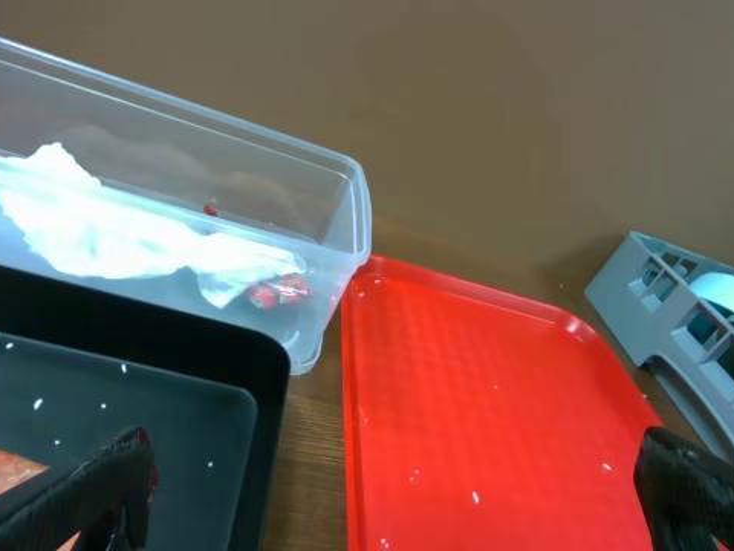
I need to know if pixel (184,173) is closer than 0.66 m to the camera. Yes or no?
yes
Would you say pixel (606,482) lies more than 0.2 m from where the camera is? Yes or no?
yes
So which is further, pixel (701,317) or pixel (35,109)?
pixel (701,317)
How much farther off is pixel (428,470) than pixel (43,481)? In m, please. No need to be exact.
0.24 m
